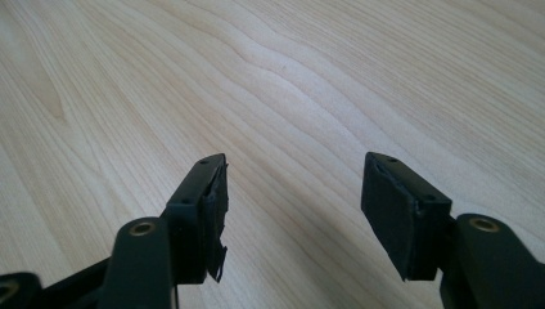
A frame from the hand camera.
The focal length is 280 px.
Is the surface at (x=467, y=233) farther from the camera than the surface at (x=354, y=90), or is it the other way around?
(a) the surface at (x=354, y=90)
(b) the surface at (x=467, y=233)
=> (a)
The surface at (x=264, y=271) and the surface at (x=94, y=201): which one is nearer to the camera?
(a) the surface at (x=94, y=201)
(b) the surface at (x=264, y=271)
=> (b)
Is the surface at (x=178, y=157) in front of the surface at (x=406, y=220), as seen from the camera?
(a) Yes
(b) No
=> (b)
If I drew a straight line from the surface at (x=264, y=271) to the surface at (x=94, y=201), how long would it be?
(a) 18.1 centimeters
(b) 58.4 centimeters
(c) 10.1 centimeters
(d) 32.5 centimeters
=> (c)
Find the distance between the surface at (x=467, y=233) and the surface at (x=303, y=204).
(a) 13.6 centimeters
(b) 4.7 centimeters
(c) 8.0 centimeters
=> (c)
